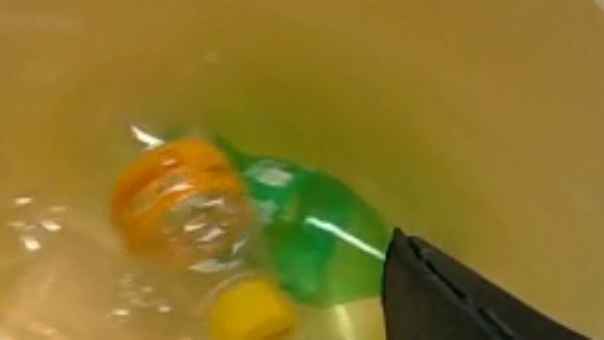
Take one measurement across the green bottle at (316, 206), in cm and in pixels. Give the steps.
Real size ≈ 4.5 cm
Opposite edges: (263, 231), (354, 190)
Size in pixels = √((354 − 263)² + (231 − 190)²) = 100 px
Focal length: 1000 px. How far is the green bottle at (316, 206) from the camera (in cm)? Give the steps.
Distance from the camera = focal length × real size ÷ size in pixels = 1000 × 4.5 ÷ 100 = 45.0 cm
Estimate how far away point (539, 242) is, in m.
0.350
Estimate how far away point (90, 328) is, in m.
0.477
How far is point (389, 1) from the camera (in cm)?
38.9
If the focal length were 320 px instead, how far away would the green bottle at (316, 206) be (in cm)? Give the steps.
Distance from the camera = focal length × real size ÷ size in pixels = 320 × 4.5 ÷ 100 = 14.4 cm
